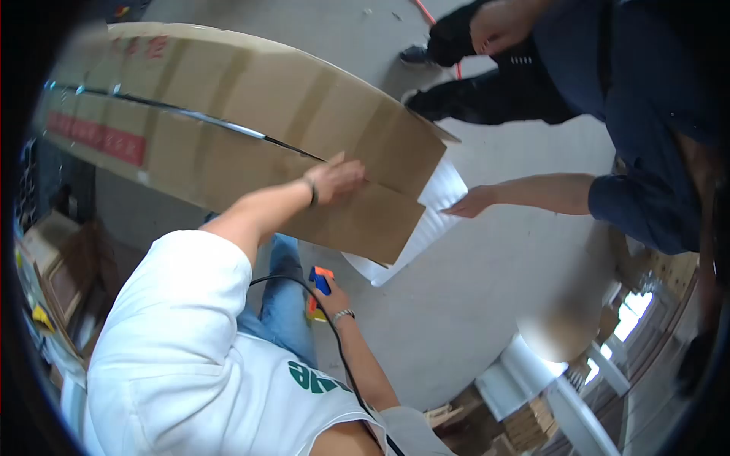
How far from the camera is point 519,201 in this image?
0.479 meters

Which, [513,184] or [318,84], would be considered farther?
[513,184]

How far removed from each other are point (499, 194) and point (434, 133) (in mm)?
246

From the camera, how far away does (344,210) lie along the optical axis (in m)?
0.601

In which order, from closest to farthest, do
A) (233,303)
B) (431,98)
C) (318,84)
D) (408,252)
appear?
(233,303) < (318,84) < (431,98) < (408,252)

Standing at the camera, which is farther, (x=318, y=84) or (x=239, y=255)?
(x=318, y=84)

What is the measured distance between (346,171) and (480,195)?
32.7 cm

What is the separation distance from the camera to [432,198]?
0.822m

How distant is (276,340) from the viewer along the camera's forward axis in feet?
1.507

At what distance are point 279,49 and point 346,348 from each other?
2.135 ft

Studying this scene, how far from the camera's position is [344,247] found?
656mm

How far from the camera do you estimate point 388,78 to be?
0.858 meters

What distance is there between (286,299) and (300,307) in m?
0.044

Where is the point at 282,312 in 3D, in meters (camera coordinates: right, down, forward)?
(-0.244, 0.215, 0.571)

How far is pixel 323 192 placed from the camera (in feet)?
1.713

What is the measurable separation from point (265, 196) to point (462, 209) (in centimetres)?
45.6

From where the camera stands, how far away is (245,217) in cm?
26.6

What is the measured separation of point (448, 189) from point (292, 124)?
579 millimetres

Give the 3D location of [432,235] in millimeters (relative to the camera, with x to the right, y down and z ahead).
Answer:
(232, 13, 909)

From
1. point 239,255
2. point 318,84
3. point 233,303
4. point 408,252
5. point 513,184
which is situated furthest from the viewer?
point 408,252

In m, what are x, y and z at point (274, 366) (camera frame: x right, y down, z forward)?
(-0.105, 0.143, 0.203)

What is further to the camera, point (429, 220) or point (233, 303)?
point (429, 220)

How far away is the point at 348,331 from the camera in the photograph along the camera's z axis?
0.483m
